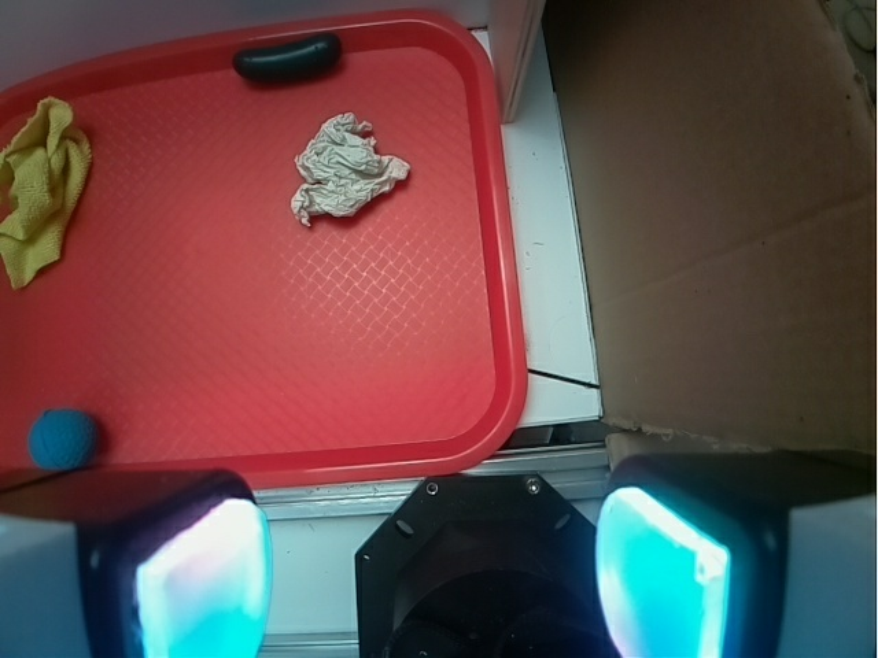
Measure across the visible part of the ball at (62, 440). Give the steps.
Actual size ~ 4.2 cm
Edge pixels: (28, 440), (98, 440)
Apparent size = 98 - 28 = 70 px
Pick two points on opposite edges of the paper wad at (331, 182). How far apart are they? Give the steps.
Actual size ~ 7.0 cm
Edge pixels: (297, 216), (375, 141)
Apparent size = sqrt((375 - 297)**2 + (216 - 141)**2) = 108 px
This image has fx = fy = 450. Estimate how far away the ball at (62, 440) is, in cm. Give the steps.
Depth = focal length * actual size / apparent size = 450 * 4.2 / 70 = 27.0 cm
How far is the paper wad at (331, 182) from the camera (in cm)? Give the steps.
Depth = focal length * actual size / apparent size = 450 * 7.0 / 108 = 29.2 cm
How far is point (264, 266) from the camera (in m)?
0.295
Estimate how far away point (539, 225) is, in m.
0.297
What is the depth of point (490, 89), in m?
0.294
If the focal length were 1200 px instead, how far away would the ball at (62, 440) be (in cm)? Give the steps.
Depth = focal length * actual size / apparent size = 1200 * 4.2 / 70 = 72.0 cm
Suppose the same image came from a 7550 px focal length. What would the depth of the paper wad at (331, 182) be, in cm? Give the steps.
Depth = focal length * actual size / apparent size = 7550 * 7.0 / 108 = 489.4 cm
